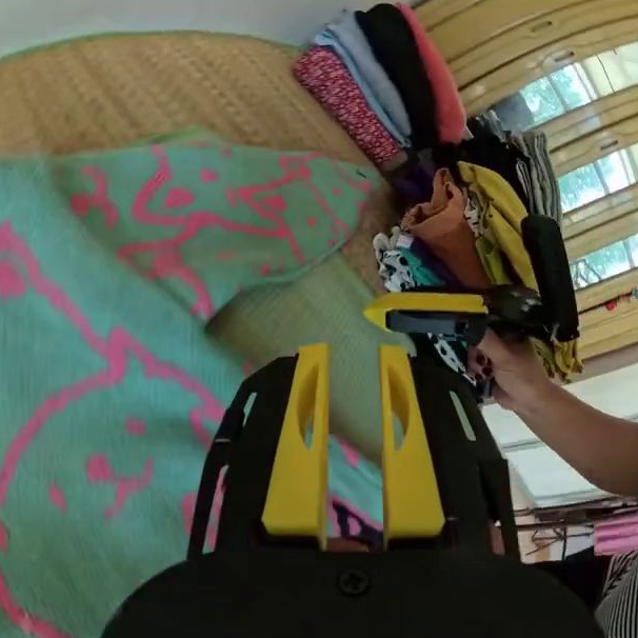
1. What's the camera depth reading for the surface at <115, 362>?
149 millimeters
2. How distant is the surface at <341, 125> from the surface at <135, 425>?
636 millimeters
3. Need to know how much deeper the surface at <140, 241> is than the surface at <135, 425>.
60 millimeters
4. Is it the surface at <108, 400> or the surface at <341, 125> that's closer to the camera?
the surface at <108, 400>
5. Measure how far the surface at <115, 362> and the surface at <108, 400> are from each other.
22 millimeters
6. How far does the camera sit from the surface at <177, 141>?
267 millimeters
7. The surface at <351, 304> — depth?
356 millimeters
